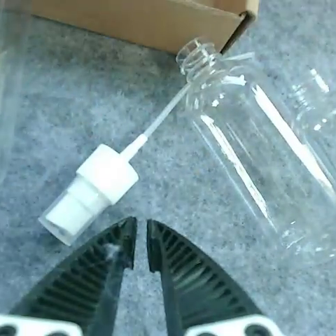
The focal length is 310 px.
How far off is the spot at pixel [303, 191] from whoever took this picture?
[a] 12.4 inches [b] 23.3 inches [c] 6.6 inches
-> [c] 6.6 inches
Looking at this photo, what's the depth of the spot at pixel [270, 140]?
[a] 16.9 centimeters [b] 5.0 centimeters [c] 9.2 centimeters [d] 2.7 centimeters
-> [a] 16.9 centimeters
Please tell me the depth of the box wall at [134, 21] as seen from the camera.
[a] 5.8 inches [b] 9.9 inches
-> [a] 5.8 inches
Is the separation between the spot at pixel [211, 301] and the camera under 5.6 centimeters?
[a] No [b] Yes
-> [a] No
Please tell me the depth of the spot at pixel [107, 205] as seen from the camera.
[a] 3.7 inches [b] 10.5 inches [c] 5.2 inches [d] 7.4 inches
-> [c] 5.2 inches
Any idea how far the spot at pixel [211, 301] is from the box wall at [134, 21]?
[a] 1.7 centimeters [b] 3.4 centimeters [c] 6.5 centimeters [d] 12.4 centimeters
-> [d] 12.4 centimeters
